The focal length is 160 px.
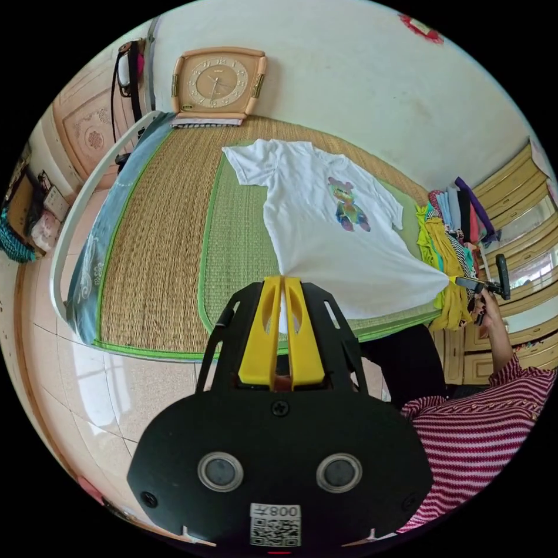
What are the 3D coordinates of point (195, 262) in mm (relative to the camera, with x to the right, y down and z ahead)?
(-199, -41, 364)

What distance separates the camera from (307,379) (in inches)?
2.33

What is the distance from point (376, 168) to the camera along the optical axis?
764 mm

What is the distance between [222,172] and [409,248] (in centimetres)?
83.8

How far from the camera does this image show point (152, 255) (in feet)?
1.101

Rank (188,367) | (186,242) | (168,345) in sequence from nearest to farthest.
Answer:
1. (168,345)
2. (186,242)
3. (188,367)

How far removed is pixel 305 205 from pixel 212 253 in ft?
1.041

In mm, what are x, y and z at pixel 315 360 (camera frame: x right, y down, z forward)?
(16, 36, 66)

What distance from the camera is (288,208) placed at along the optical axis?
46.4 centimetres

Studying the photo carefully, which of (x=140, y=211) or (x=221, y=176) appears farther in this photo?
(x=221, y=176)

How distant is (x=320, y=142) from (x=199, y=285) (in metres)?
0.881

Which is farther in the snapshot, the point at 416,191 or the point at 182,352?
the point at 416,191

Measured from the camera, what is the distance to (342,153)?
2.272 feet

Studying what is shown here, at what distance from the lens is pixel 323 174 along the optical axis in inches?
22.19

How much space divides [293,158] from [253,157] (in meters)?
0.157

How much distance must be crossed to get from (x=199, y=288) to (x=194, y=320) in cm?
7.3

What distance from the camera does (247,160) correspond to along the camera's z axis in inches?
19.38

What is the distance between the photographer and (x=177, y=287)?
1.099 ft

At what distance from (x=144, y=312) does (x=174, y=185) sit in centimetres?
37.7

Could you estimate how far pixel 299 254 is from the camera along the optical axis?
427 mm

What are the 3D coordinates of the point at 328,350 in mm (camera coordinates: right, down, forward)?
(23, 33, 70)

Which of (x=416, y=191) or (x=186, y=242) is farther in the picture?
(x=416, y=191)

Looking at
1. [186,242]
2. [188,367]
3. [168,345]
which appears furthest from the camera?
[188,367]
